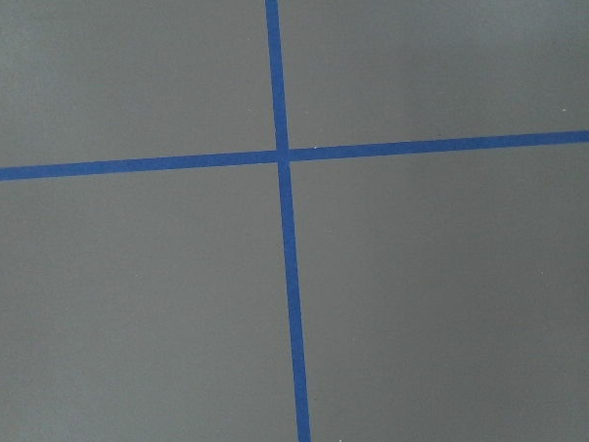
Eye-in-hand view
**Tell me the distance from the viewpoint to the spot at 92,438. Give it in centimeters. No need to be exact.**
I'd say 36 cm.

**Distance of the spot at 328,438 relative to the spot at 92,438 (centimeters)? No need to be exact.**
Best guess: 19 cm.

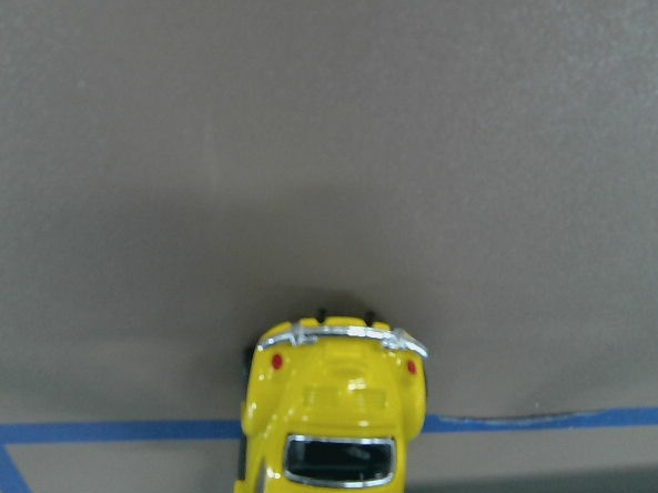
**Tell me the distance from the viewpoint to the spot at 597,98. Give it in centimeters. No need to be exact.**
I'd say 11 cm.

**Distance of the spot at 623,78 relative to the spot at 334,379 (centimeters)? No need to be exact.**
Best guess: 9 cm.

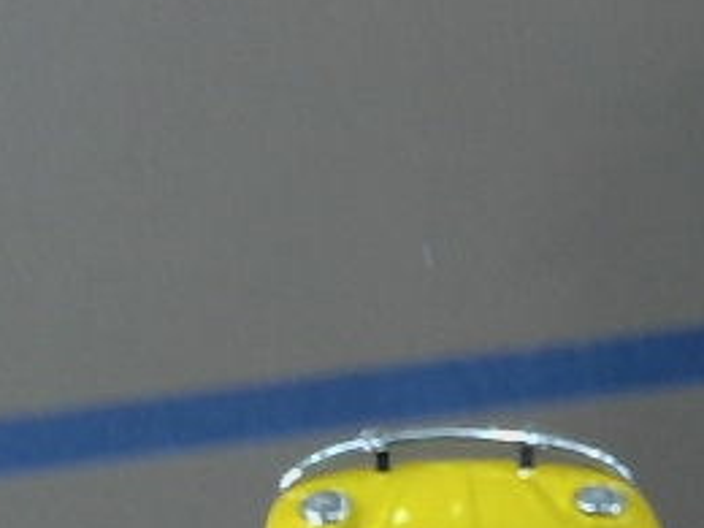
**Tell me the distance from the viewpoint to the spot at 147,402. Give it in centimeters. No need to be exact.**
I'd say 23 cm.

**Distance of the spot at 44,55 relative to the spot at 328,171 (centimeters)? No need to be exact.**
Best guess: 6 cm.

